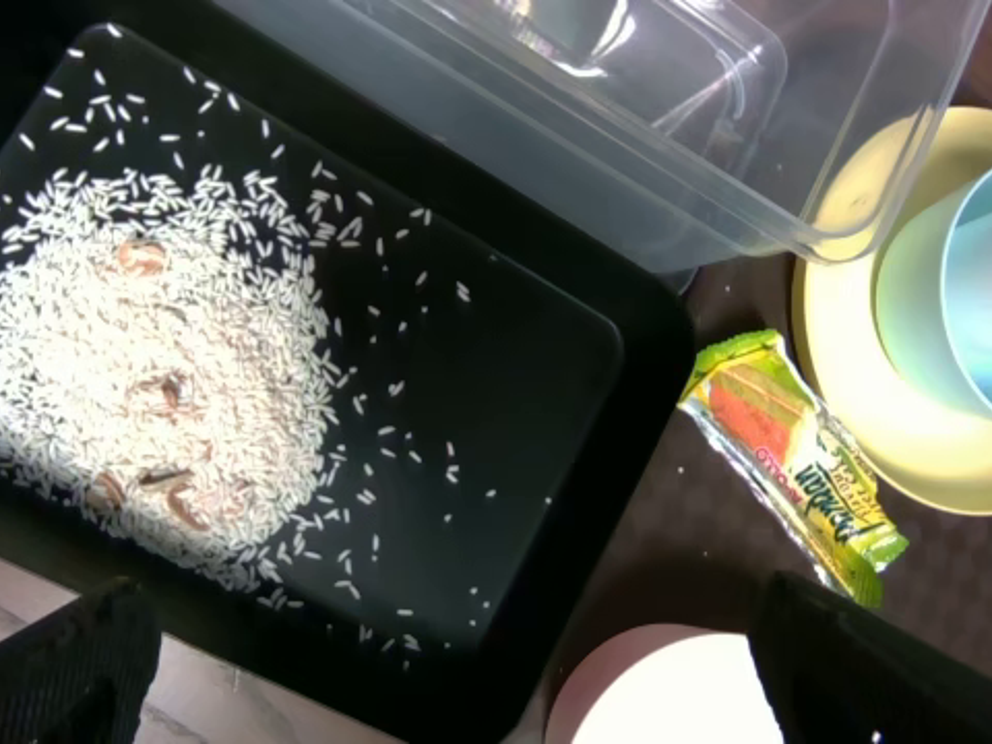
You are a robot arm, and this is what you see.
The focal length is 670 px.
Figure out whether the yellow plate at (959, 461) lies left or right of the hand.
right
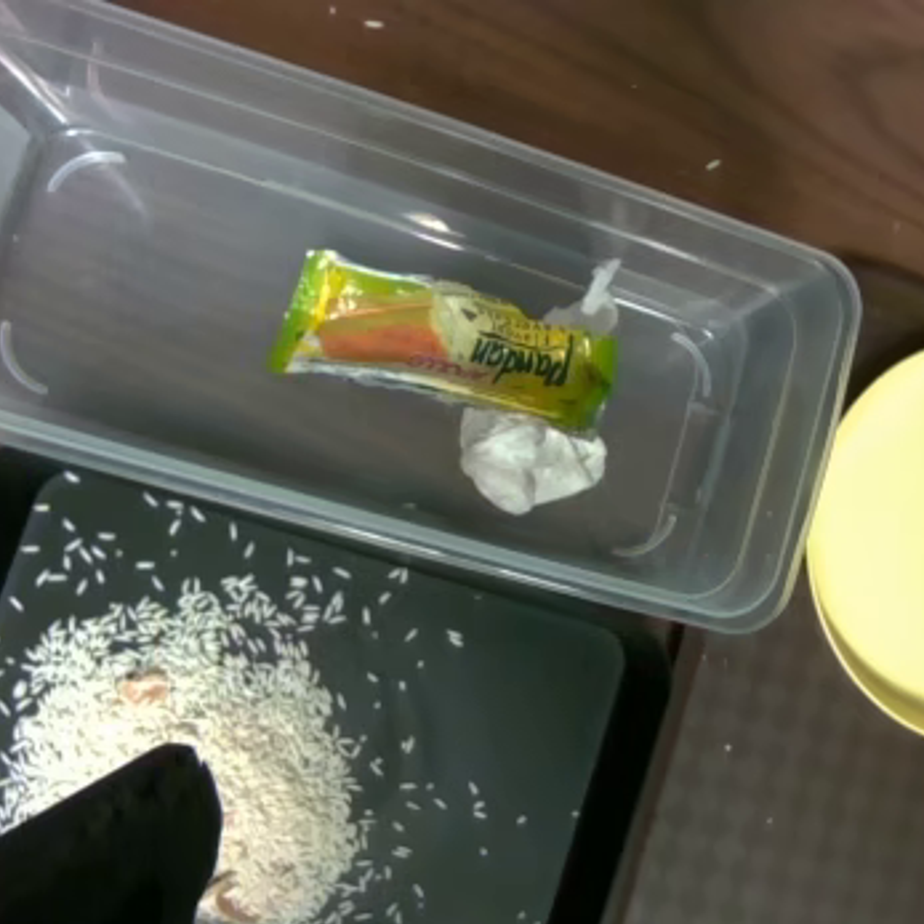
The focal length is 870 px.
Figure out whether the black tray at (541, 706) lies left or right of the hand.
left
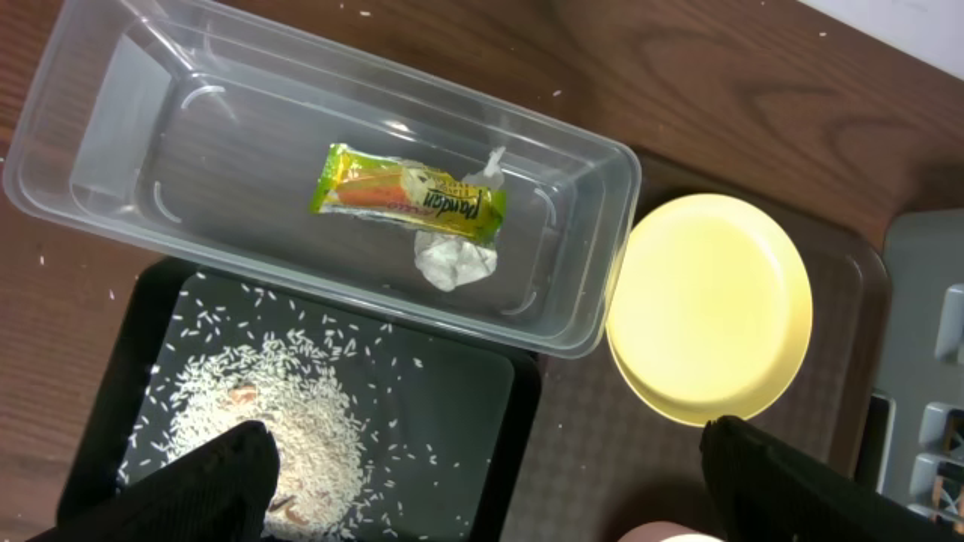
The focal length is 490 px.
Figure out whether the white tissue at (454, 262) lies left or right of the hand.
left
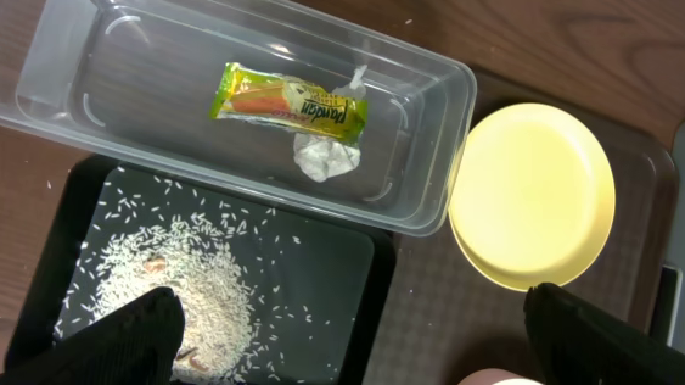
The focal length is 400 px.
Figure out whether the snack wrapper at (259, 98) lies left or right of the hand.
left
